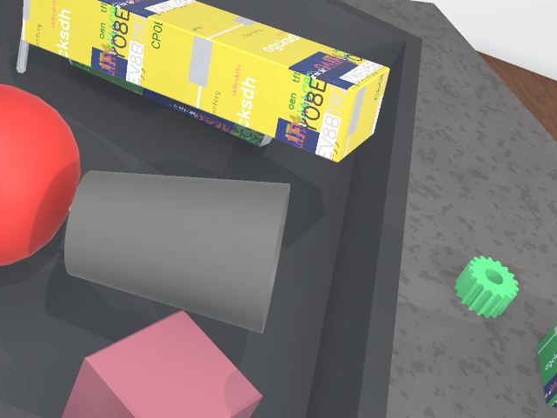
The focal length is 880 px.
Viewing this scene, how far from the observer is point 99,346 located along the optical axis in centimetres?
40.6

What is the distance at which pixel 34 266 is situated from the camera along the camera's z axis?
426 mm

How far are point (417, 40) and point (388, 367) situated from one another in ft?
0.99

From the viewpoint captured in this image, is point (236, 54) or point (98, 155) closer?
point (236, 54)

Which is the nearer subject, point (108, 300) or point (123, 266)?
point (123, 266)

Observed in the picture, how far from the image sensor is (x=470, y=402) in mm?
472

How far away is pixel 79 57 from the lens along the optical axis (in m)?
0.47

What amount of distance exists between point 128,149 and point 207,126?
0.211 ft

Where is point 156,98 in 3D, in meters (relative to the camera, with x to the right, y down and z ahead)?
(-0.074, -0.067, 0.541)

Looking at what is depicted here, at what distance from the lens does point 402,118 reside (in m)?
0.51

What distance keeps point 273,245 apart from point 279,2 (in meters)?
0.29

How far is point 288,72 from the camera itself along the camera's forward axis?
16.31 inches

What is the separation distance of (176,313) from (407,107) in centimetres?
22.3

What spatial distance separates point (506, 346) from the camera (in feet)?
1.70

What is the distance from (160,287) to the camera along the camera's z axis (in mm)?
360

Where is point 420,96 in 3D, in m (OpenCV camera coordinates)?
(0.114, -0.090, 0.703)

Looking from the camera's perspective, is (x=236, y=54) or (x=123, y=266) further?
(x=236, y=54)
